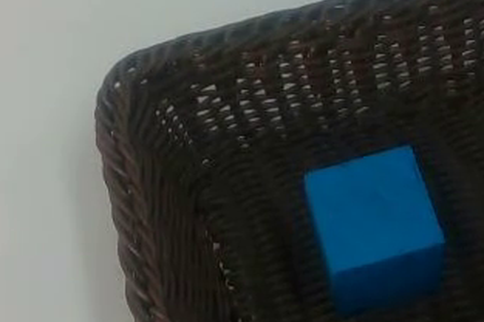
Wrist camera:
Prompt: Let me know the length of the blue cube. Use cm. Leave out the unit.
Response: 6.9

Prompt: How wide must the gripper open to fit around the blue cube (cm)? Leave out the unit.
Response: 4.9

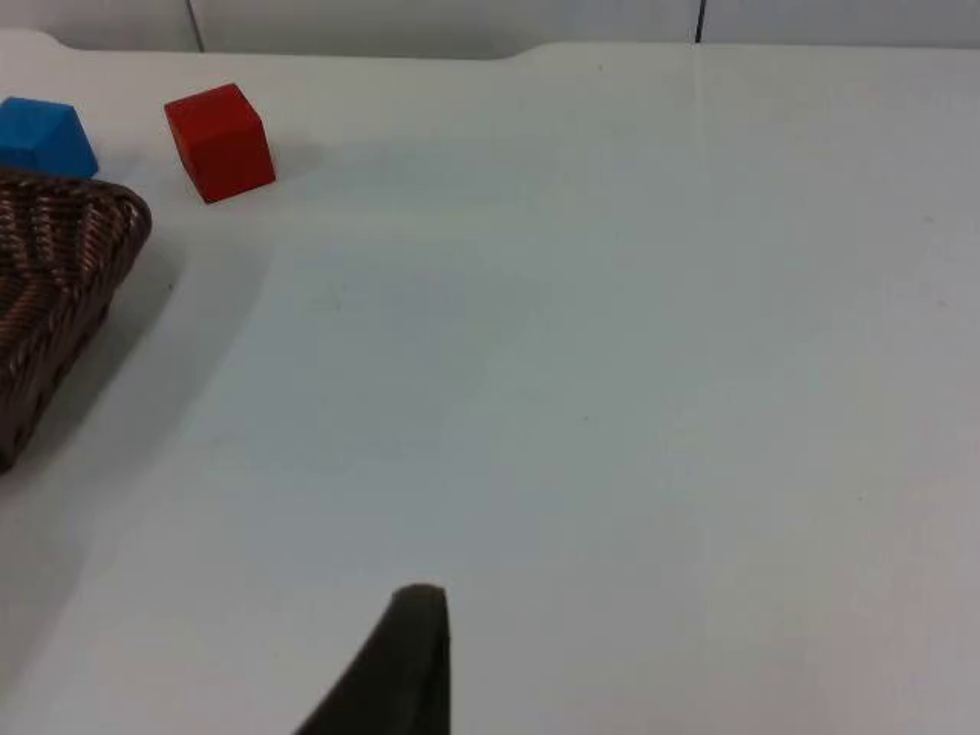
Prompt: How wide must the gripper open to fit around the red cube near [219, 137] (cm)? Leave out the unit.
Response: 5.6

